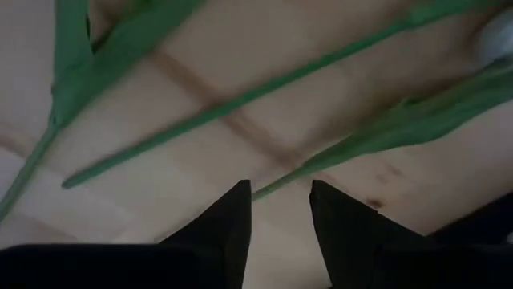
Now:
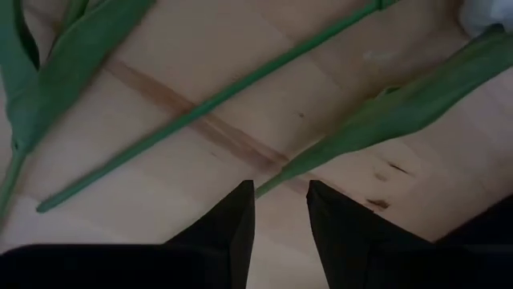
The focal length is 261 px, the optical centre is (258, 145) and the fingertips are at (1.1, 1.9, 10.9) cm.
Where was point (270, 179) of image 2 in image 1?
[284, 175]
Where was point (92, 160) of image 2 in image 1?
[121, 141]
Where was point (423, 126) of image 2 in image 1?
[436, 137]
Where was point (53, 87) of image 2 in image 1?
[103, 68]
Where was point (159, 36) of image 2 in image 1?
[205, 33]
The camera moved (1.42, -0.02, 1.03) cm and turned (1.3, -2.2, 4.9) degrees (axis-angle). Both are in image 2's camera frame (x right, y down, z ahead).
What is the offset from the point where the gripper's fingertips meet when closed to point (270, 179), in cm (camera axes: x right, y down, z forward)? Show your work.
In image 1: (284, 175)
Lens distortion: small
Corrected for the turn = (284, 175) rotated by (-1.3, 2.2, -4.9) degrees = (297, 178)
Shift in x = 297 − 270 = 27 px
Pixels from centre = 297 − 258 = 39 px
Depth = (focal length × move right − pixels from centre × move ahead) ÷ shift = (261 × 1.42 − 39 × 1.03) ÷ 27 = (370.62 − 40.17) ÷ 27 = 330.45 ÷ 27 = 12.2 cm
Right of the camera = (x − centre x) × depth ÷ focal length = (270 − 258) × 12.2 ÷ 261 = 0.6 cm
Down from the camera = (y − centre y) × depth ÷ focal length = (179 − 145) × 12.2 ÷ 261 = 1.6 cm
Offset = (right, down, depth) − fingertips = (0.6, 1.6, 12.2) − (1.1, 1.9, 10.9) = (-0.5, -0.3, 1.3) cm
Between the fingers? maybe
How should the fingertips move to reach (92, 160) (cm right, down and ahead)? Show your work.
In image 1: (121, 141)
Lens distortion: small
Corrected for the turn = (121, 141) rotated by (-1.3, 2.2, -4.9) degrees = (134, 158)
Shift in x = 134 − 92 = 42 px
Pixels from centre = 134 − 258 = -124 px
Depth = (focal length × move right − pixels from centre × move ahead) ÷ shift = (261 × 1.42 − (-124) × 1.03) ÷ 42 = (370.62 − (-127.72)) ÷ 42 = 498.34 ÷ 42 = 11.9 cm
Right of the camera = (x − centre x) × depth ÷ focal length = (92 − 258) × 11.9 ÷ 261 = -7.6 cm
Down from the camera = (y − centre y) × depth ÷ focal length = (160 − 145) × 11.9 ÷ 261 = 0.7 cm
Offset = (right, down, depth) − fingertips = (-7.6, 0.7, 11.9) − (1.1, 1.9, 10.9) = (-8.7, -1.2, 1.0) cm
Between the fingers? no
